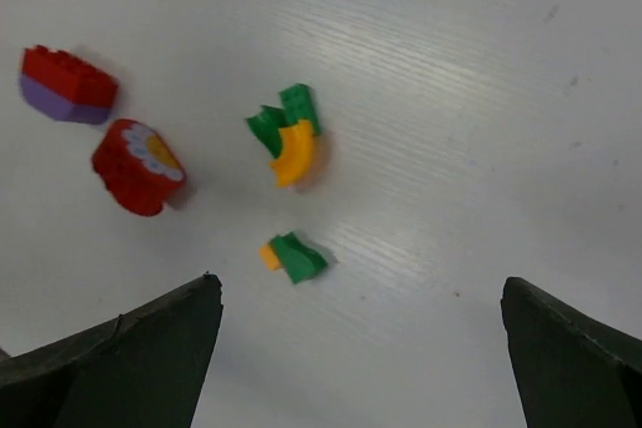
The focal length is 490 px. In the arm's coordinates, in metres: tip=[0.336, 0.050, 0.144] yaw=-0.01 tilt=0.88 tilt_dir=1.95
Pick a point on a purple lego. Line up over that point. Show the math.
Purple lego: pixel (40, 97)
Spot straight below the gripper: (467, 242)
Error right in the image ~ -0.303 m
Error up in the image ~ 0.093 m
Image right, in the arm's axes = (cos(yaw), sin(yaw)) = (cos(-0.01), sin(-0.01)) = (1.000, -0.010)
Image up, in the arm's axes = (-sin(yaw), cos(yaw)) = (0.010, 1.000)
Move = error right * image right + error up * image up = -0.303 * (1.000, -0.010) + 0.093 * (0.010, 1.000) = (-0.302, 0.096) m
Goal = tip + move = (0.336, 0.050) + (-0.302, 0.096) = (0.034, 0.146) m
Distance to move = sqrt((-0.302)**2 + 0.096**2) = 0.317 m
Lined up before moving (within 0.02 m)? 0.317 >= 0.02, so no
